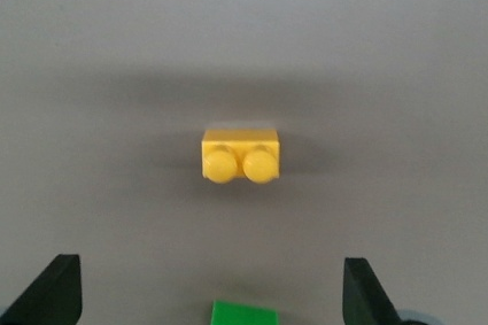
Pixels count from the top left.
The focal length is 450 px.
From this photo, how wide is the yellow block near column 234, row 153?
That'd be about 60 mm.

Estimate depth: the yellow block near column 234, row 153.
357 mm.

